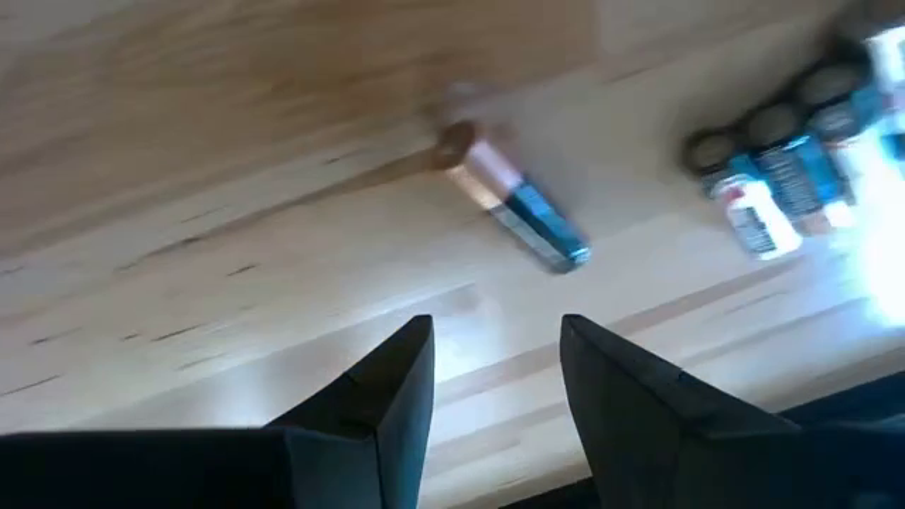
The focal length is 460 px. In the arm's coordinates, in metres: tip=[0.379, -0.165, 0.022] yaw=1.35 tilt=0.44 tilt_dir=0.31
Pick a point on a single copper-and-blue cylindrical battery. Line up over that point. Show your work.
Single copper-and-blue cylindrical battery: at (518, 219)
Spot straight below the gripper: (474, 253)
Offset right in the image ≈ 0.008 m
Offset up in the image ≈ 0.018 m
Image right, in the arm's axes = (cos(yaw), sin(yaw)) = (cos(1.35), sin(1.35)) = (0.219, 0.976)
Image up, in the arm's axes = (-sin(yaw), cos(yaw)) = (-0.976, 0.219)
Move = offset right * image right + offset up * image up = 0.008 * (0.219, 0.976) + 0.018 * (-0.976, 0.219) = (-0.016, 0.012) m
Target = tip + move = (0.379, -0.165) + (-0.016, 0.012) = (0.363, -0.153) m
Distance to move = sqrt((-0.016)^2 + 0.012^2) = 0.02000 m
Lined up before the move (within 0.02 m)? 0.02000 >= 0.02, so no
